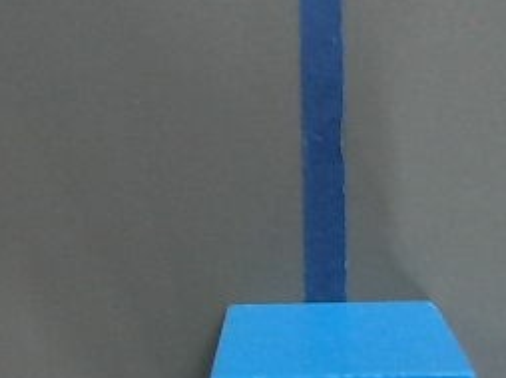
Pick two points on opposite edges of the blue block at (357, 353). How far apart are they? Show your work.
Actual size ≈ 4.8 cm
Endpoints: (214, 362), (461, 348)
Size in the image = √((461 − 214)² + (362 − 348)²) = 247 px
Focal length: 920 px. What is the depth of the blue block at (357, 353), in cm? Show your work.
Distance = focal length × actual size ÷ size in the image = 920 × 4.8 ÷ 247 = 17.9 cm
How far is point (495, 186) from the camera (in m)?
0.22
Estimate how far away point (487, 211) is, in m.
0.22
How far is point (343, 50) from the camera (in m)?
0.21
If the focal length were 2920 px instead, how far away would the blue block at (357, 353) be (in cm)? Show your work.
Distance = focal length × actual size ÷ size in the image = 2920 × 4.8 ÷ 247 = 56.7 cm
